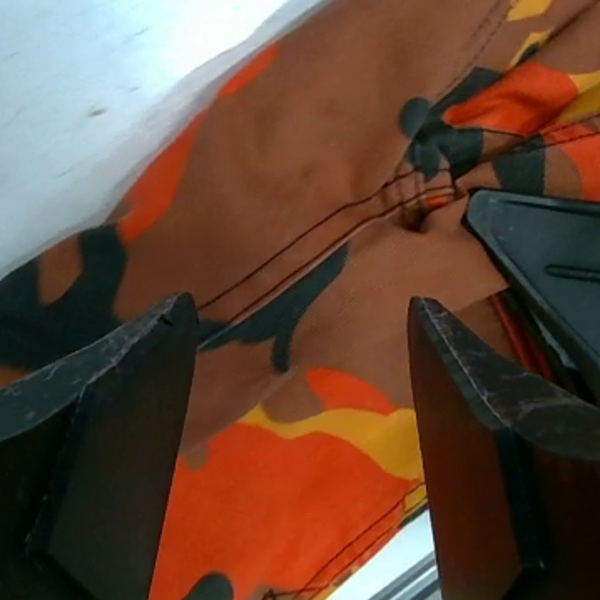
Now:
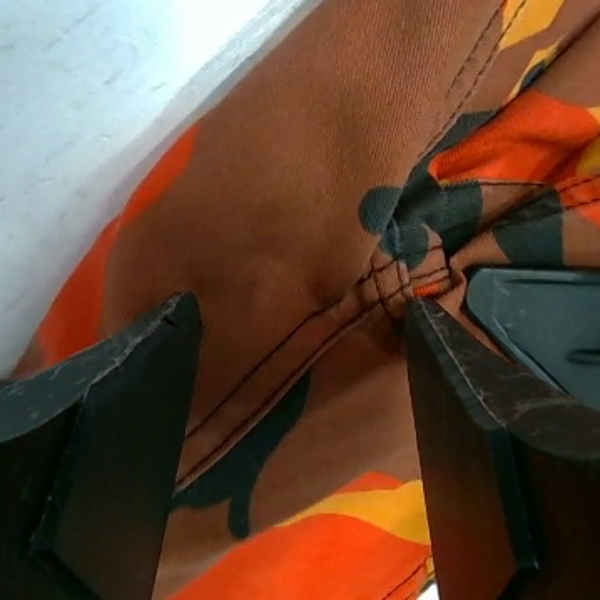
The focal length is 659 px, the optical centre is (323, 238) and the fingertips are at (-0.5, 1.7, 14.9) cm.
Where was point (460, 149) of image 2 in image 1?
[471, 101]
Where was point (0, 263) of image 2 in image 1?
[120, 141]
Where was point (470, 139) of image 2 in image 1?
[479, 93]
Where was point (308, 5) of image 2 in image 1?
out of view
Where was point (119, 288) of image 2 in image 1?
[200, 164]
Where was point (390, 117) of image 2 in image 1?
[429, 43]
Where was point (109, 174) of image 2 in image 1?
[207, 71]
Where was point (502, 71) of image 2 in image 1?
[507, 39]
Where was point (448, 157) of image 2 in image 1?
[461, 108]
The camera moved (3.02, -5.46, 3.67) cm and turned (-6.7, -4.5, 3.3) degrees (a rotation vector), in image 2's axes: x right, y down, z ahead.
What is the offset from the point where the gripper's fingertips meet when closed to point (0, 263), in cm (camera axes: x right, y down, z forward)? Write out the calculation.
In image 1: (120, 141)
Lens distortion: small
With the camera's turn undone = (120, 141) rotated by (6.7, 4.5, -3.3) degrees = (164, 74)
Disparity in y = 74 - 263 = -189 px
Pixels from centre = 74 - 238 = -164 px
Depth = (focal length · move down - pixels from centre · move ahead) / disparity = (659 · (-5.46) - (-164) · 3.67) / (-189) = (-3598.14 - (-601.88)) / (-189) = -2996.26 / (-189) = 15.9 cm
Right of the camera = (x - centre x) · depth / focal length = (0 - 323) · 15.9 / 659 = -7.8 cm
Down from the camera = (y - centre y) · depth / focal length = (263 - 238) · 15.9 / 659 = 0.6 cm
From the fingertips = (right, down, depth) - fingertips = (-7.8, 0.6, 15.9) - (-0.5, 1.7, 14.9) = (-7.3, -1.1, 1.0) cm
Between the fingers? no
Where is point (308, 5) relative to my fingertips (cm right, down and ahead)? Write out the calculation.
In image 1: out of view, so can't triangulate
Estimated depth ≈ 15.5 cm
Right of the camera = (x - centre x) · depth / focal length = (308 - 323) · 15.5 / 659 = -0.4 cm
Down from the camera = (y - centre y) · depth / focal length = (5 - 238) · 15.5 / 659 = -5.5 cm
From the fingertips = (right, down, depth) - fingertips = (-0.4, -5.5, 15.5) - (-0.5, 1.7, 14.9) = (0.1, -7.2, 0.6) cm
Between the fingers? no
